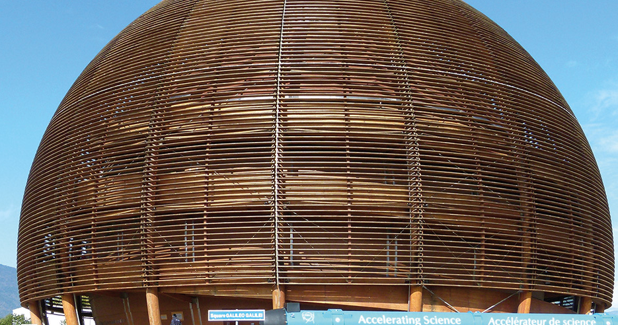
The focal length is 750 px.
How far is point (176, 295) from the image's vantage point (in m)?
21.8

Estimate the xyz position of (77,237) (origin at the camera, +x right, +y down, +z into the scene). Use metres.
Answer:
(-6.88, 2.23, 22.57)

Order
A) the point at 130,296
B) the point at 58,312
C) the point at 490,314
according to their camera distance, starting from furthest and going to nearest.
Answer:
the point at 58,312 → the point at 130,296 → the point at 490,314

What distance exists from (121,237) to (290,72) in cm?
710

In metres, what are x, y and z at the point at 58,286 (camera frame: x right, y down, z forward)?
(-7.78, 3.85, 23.57)

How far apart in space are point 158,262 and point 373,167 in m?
6.60

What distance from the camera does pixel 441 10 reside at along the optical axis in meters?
25.6

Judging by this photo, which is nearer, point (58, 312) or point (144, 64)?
point (144, 64)

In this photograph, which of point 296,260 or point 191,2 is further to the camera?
point 191,2

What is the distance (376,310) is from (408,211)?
9.70 ft

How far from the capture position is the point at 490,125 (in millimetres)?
22649

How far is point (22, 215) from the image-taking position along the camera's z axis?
2657 cm

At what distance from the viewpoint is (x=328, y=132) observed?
69.3ft

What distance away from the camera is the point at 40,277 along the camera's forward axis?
24344 millimetres

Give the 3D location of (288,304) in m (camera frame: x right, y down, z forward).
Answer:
(-0.49, 3.37, 17.93)

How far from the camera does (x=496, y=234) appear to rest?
2137 cm

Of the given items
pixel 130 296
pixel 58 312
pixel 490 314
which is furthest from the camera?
pixel 58 312

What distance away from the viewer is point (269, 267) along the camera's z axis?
2039 centimetres

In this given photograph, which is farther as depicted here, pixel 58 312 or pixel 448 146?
pixel 58 312

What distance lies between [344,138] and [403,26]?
5053 millimetres

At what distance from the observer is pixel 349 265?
2039 cm

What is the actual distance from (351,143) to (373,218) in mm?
2169

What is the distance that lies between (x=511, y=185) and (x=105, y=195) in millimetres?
11923
